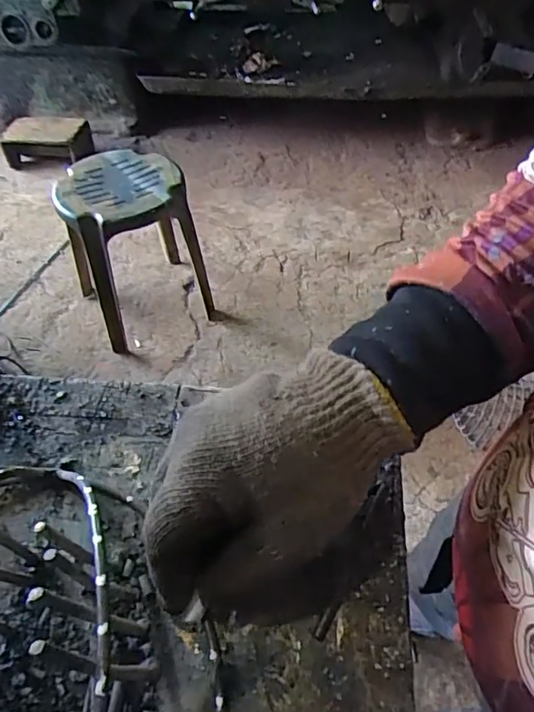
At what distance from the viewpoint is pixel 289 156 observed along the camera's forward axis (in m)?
2.177

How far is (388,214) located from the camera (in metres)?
1.946

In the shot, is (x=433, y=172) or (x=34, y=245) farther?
(x=433, y=172)

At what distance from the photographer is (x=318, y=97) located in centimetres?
203.4

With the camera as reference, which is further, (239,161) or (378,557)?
(239,161)

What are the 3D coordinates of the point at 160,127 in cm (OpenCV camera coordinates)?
(-44.6, -95.6, 225.6)

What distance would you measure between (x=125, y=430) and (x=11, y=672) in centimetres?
13.9

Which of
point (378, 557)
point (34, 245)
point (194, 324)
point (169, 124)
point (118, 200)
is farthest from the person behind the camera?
point (169, 124)

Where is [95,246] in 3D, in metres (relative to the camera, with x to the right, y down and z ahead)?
(-0.427, -0.272, 1.337)

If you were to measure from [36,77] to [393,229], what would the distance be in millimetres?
1530

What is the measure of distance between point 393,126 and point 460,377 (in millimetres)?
2132

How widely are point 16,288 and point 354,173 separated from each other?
1.305 meters

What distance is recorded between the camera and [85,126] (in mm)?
2104

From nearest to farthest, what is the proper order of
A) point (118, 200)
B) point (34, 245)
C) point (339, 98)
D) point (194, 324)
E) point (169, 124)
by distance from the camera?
point (118, 200) < point (194, 324) < point (34, 245) < point (339, 98) < point (169, 124)

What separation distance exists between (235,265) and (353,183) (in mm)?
640

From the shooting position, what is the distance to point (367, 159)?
212.8cm

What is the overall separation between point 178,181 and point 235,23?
131.4 cm

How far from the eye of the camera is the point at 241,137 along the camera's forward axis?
2181mm

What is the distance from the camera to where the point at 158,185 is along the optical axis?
1.342m

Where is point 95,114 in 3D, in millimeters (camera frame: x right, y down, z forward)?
(-722, -1017, 2271)

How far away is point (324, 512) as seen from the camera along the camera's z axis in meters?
0.237

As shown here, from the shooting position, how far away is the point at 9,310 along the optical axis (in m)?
1.645
